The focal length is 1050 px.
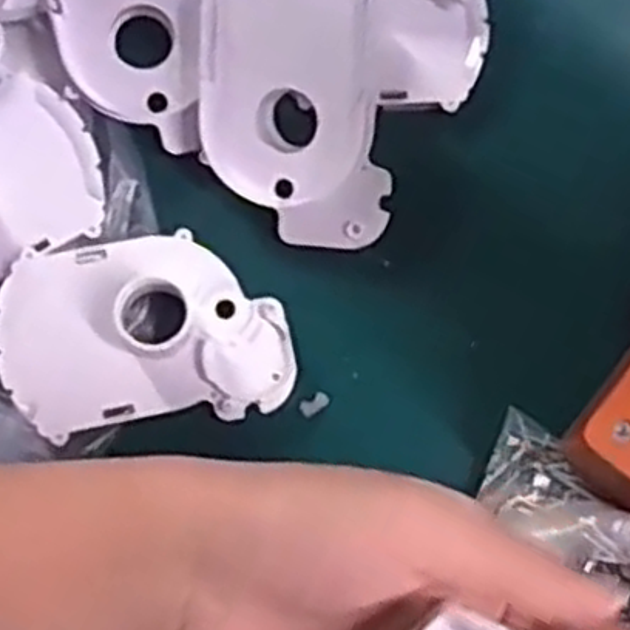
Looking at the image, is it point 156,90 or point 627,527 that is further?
point 156,90

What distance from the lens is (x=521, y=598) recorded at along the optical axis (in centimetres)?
25.1

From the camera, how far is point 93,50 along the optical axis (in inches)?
15.56

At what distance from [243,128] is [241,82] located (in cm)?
1.7

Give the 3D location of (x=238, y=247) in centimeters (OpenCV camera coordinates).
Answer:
(-2.9, -2.5, 39.6)

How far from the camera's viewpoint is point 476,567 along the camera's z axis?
25.4cm

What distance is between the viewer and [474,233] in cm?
40.1

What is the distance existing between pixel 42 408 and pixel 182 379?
50 millimetres

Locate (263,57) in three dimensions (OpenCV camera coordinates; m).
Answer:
(-0.019, -0.095, 0.384)

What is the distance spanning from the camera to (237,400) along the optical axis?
1.255 feet

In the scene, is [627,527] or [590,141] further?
[590,141]

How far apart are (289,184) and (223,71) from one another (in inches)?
1.89

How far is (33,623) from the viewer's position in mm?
299

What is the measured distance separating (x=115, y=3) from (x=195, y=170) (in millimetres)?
69

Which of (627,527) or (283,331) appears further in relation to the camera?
(283,331)

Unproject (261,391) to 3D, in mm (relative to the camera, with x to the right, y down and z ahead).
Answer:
(-19, 28, 384)

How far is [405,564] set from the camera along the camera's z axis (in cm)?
25.3

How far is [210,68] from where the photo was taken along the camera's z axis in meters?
0.39

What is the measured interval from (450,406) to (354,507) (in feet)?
0.47

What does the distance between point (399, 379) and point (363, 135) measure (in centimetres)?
9.1

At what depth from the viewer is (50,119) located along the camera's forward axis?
393mm
